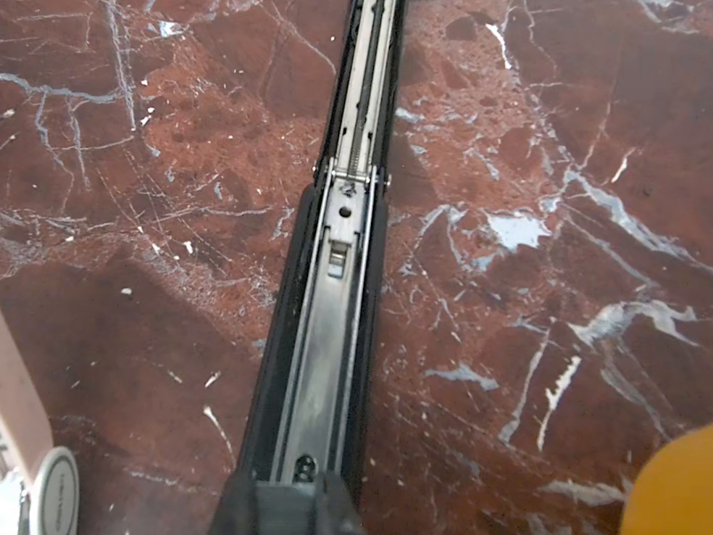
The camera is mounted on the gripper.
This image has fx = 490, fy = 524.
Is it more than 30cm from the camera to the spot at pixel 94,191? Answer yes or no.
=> no
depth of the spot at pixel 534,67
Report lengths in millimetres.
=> Roughly 226mm from the viewpoint.
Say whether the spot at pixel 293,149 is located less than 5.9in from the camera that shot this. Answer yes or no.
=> no
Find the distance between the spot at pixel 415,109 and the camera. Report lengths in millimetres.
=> It's 209mm away.
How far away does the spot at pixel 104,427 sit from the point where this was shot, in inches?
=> 5.7in.
